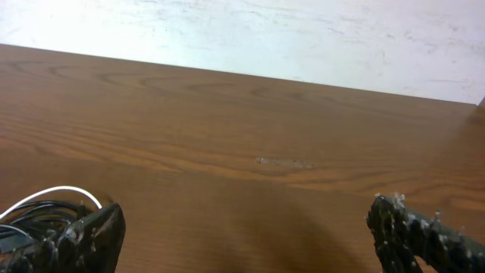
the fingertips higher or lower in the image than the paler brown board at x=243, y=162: lower
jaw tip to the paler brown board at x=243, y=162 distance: 0.26 m
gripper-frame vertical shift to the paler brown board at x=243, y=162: down: 0.11 m
